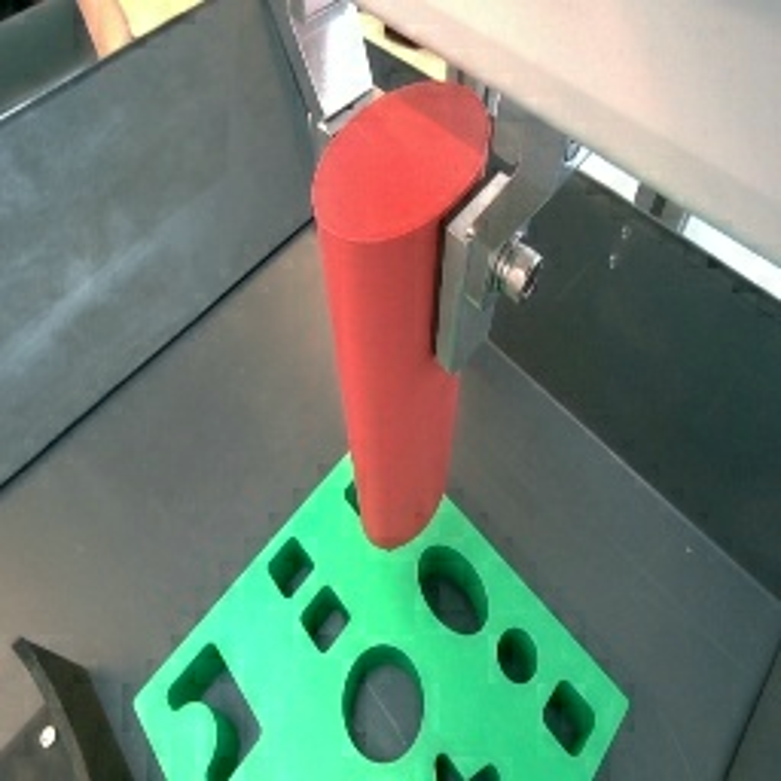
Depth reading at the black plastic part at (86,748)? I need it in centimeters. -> approx. 30.6 centimetres
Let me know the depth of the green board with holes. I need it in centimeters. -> approx. 31.5 centimetres
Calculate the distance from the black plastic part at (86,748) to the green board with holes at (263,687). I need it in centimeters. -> approx. 11.6 centimetres
